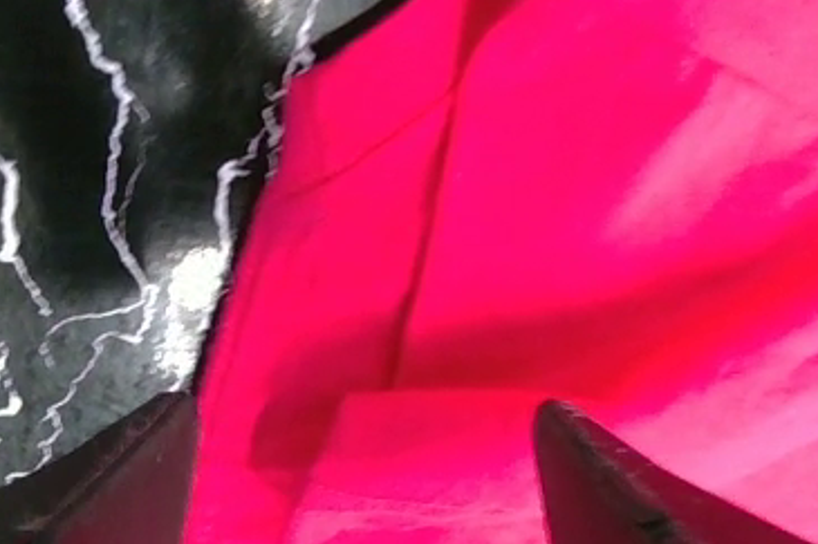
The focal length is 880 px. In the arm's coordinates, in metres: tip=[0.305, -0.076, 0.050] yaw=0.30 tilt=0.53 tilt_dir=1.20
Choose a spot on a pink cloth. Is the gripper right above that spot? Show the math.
Pink cloth: pixel (713, 162)
Where the gripper would land: (309, 331)
Error right in the picture: about 0.088 m
Error up in the picture: about 0.029 m
Picture right, in the arm's axes = (cos(yaw), sin(yaw)) = (cos(0.30), sin(0.30)) = (0.955, 0.296)
Picture up, in the arm's axes = (-sin(yaw), cos(yaw)) = (-0.296, 0.955)
Move = error right * picture right + error up * picture up = 0.088 * (0.955, 0.296) + 0.029 * (-0.296, 0.955) = (0.075, 0.054) m
Target = tip + move = (0.305, -0.076) + (0.075, 0.054) = (0.380, -0.022) m
Distance to move = sqrt(0.075^2 + 0.054^2) = 0.092 m
Lined up (within 0.02 m)? 0.092 >= 0.02, so no
